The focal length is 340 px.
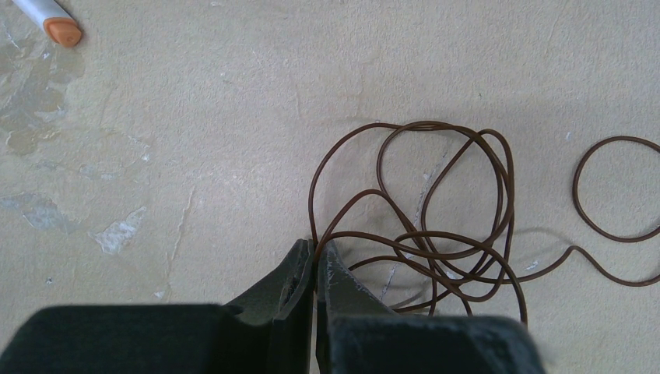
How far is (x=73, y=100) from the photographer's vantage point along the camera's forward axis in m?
0.15

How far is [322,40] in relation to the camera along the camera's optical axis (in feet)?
0.48

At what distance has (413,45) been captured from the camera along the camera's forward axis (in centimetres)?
14.6

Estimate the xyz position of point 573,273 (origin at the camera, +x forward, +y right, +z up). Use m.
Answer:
(0.147, 0.106, -0.037)

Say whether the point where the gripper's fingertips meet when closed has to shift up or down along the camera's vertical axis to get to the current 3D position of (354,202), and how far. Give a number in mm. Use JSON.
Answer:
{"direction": "up", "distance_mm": 19}

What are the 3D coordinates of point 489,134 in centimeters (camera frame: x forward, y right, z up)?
(14.6, 6.7, 2.4)

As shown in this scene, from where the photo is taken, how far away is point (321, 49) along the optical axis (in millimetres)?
148

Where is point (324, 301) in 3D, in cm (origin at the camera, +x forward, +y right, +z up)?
(8.0, -0.3, -2.7)

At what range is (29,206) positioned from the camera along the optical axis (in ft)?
0.52

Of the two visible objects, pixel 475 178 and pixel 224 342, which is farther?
pixel 475 178

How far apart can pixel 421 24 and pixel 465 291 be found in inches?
4.70

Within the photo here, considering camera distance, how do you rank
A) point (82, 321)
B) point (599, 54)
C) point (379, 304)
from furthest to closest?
point (599, 54)
point (379, 304)
point (82, 321)

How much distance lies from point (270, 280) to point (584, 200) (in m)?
0.14

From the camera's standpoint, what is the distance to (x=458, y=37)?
0.474 feet

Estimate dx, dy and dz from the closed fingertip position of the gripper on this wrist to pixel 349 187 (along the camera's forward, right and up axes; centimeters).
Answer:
(0.2, 1.4, 2.6)

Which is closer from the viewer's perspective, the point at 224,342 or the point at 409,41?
the point at 224,342

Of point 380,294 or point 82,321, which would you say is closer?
point 82,321

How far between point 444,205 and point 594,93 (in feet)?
0.26

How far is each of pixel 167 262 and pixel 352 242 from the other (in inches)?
3.44

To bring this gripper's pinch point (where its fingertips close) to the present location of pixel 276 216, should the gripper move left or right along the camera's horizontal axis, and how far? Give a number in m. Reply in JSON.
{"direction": "left", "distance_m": 0.019}

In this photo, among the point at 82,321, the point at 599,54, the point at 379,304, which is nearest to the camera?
the point at 82,321

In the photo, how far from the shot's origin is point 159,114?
6.02 inches

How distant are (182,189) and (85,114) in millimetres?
58

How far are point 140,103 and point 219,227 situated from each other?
68 millimetres

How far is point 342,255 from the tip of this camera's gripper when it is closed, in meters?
0.01

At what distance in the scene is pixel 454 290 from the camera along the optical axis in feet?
0.48

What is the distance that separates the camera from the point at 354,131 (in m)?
0.15
